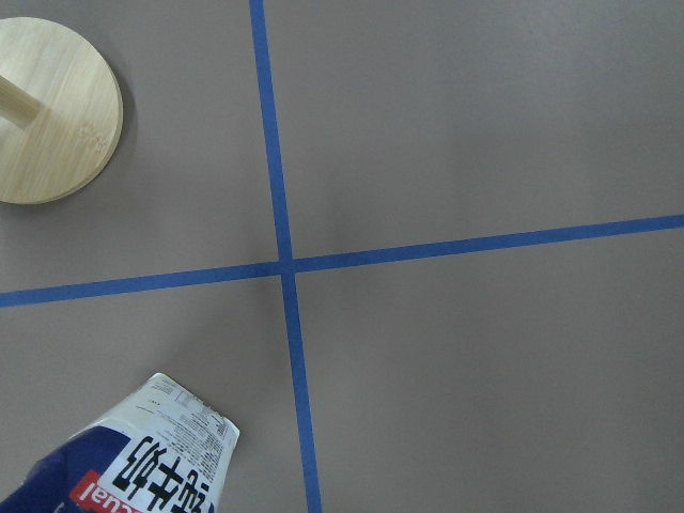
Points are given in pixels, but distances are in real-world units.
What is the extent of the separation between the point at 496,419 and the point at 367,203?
18.5cm

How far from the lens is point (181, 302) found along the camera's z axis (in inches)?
13.74

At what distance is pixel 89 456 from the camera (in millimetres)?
214

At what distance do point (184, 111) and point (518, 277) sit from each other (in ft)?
0.889

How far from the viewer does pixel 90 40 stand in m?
0.349

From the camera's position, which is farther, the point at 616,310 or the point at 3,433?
the point at 616,310

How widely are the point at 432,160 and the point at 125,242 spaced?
0.744 ft

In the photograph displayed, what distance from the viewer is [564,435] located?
0.369 meters

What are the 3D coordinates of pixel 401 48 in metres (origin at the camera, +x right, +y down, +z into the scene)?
(0.043, -0.156, 0.367)

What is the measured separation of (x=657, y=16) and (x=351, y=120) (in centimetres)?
25.6

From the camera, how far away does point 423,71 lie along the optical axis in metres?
0.368

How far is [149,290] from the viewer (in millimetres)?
348

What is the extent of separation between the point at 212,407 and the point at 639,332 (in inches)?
12.64

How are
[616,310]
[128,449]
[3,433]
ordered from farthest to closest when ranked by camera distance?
1. [616,310]
2. [3,433]
3. [128,449]

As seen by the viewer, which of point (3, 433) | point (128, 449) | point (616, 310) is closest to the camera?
point (128, 449)

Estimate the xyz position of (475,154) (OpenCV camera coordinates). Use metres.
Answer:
(0.098, -0.078, 0.369)

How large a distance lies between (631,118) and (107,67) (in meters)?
0.384

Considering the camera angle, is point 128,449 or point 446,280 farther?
point 446,280

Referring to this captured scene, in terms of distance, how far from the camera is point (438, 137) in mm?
367

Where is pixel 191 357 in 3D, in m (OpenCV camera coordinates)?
(-0.106, 0.069, 0.349)

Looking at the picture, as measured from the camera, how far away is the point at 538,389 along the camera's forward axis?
0.368 metres

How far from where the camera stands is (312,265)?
35.7 cm
